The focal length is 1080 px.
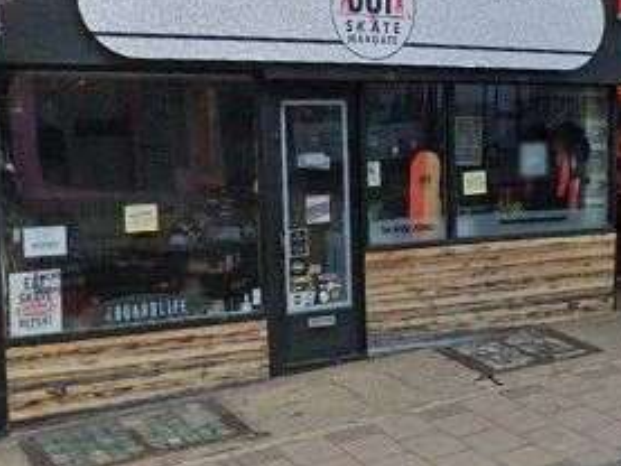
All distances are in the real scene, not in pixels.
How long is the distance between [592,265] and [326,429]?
3788mm

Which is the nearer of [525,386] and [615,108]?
[525,386]

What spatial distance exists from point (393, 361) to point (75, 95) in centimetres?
328

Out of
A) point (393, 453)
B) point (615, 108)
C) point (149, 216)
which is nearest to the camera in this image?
point (393, 453)

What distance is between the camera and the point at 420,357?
9010 mm

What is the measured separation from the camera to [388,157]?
30.2 ft

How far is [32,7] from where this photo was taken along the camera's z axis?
24.4ft

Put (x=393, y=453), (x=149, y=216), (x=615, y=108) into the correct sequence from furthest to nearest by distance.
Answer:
(x=615, y=108)
(x=149, y=216)
(x=393, y=453)

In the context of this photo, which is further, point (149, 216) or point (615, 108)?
point (615, 108)

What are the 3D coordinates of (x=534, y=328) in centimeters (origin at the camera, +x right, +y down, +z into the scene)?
(204, 87, 969)

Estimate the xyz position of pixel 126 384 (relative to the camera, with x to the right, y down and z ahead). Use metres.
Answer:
(-1.31, 1.09, 8.07)

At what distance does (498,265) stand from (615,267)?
6.87 ft

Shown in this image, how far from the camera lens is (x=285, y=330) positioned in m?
8.71

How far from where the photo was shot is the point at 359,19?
27.8ft

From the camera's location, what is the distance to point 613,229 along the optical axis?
33.6ft

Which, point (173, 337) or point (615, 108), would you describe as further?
point (615, 108)

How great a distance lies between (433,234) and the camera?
9389mm

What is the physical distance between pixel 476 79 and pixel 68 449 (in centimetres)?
452

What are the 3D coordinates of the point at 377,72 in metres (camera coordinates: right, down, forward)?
(0.54, -1.30, 8.69)

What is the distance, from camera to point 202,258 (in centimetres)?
842

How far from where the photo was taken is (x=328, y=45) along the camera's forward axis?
27.5ft

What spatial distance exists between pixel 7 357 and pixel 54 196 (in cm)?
115

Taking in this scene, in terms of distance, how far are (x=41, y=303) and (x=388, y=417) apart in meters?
2.54
